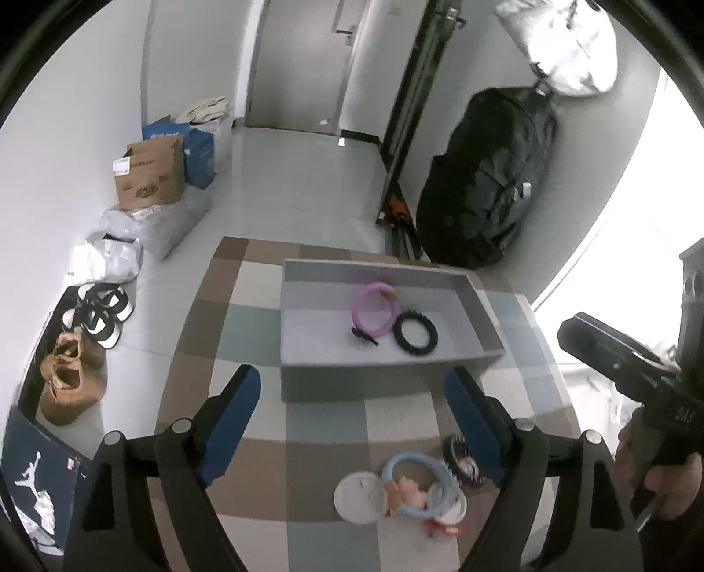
### How far back from the lens is the checked worktop at 264,467?
(1) 0.160 m (2) 0.078 m
1

### how far is the checked worktop at 264,467 from the spot at 369,207 in real life
(1) 1.291 m (2) 0.889 m
1

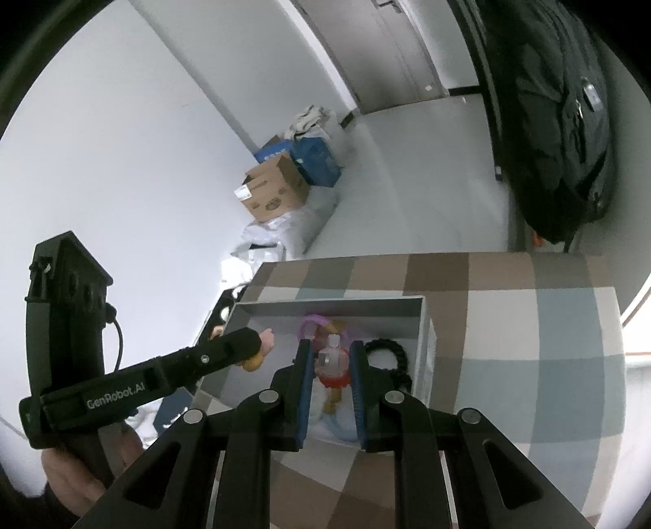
### How far back from the lens is the spot at 443,84?
(1) 0.335 m (2) 0.704 m (3) 0.159 m (4) 1.481 m
4

### how far is the spot at 184,227 from the spot at 477,217 in real life
(1) 1.148 m (2) 1.830 m
1

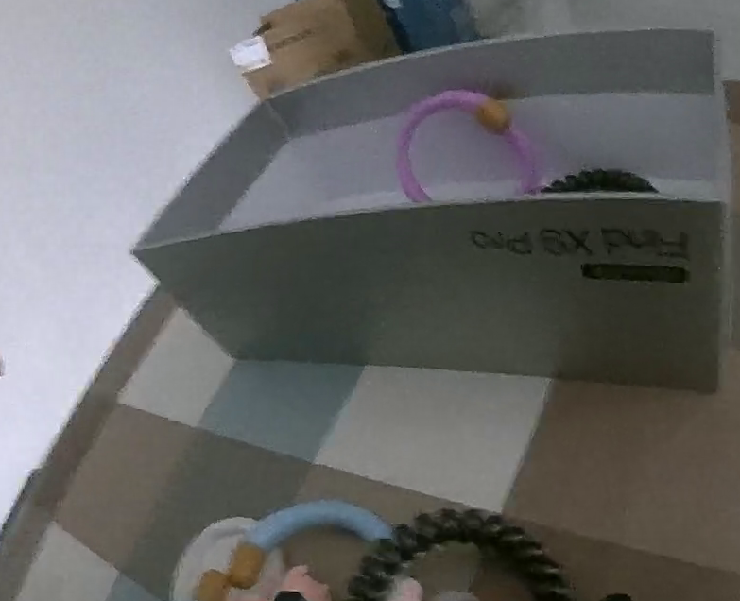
### How far back from the lens is the spot at 179,81?
(1) 2.329 m (2) 5.015 m (3) 1.082 m (4) 10.798 m
3

### how far is the spot at 437,101 from the spot at 410,263 in real life
(1) 0.159 m (2) 0.089 m
2

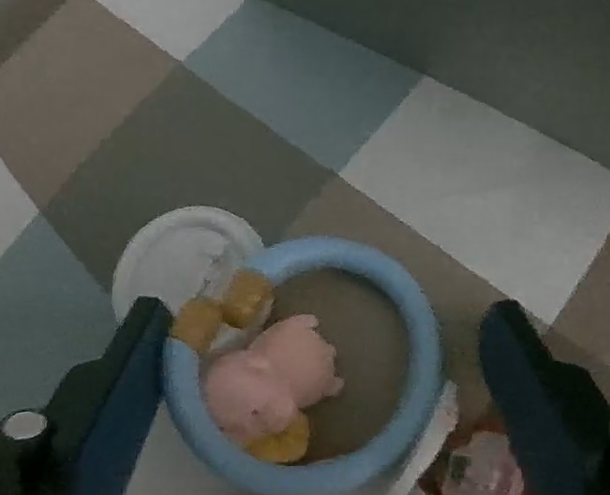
### How far back from the lens is the spot at 504,351?
(1) 0.099 m (2) 0.997 m (3) 0.462 m (4) 0.214 m
1

### how far is the pink pig charm at 274,384 from the spot at 117,151 in real life
(1) 0.088 m (2) 0.163 m
1

